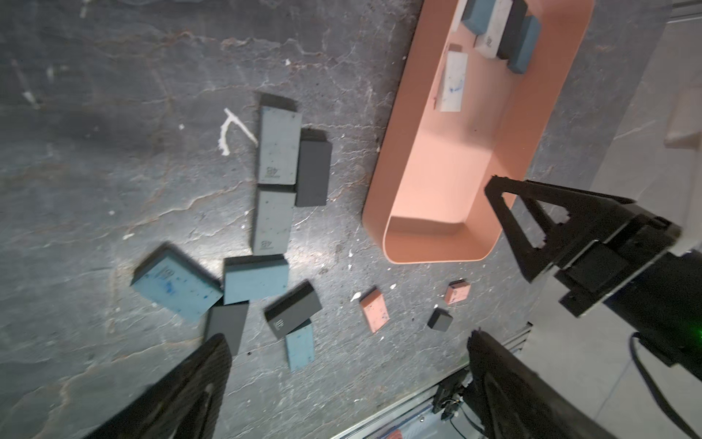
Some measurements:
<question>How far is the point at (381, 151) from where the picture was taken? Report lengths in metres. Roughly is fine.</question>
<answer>I'd say 0.20 metres.</answer>
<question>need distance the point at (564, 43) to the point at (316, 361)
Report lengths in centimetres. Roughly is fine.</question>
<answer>approx 40 centimetres</answer>
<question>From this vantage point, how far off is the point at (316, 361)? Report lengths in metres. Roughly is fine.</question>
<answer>Depth: 0.25 metres.</answer>
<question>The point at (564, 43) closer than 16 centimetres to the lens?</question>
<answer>no</answer>
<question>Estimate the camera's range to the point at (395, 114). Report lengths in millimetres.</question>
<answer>About 195 millimetres.</answer>
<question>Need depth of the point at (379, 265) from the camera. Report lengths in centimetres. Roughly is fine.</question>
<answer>Around 26 centimetres.</answer>
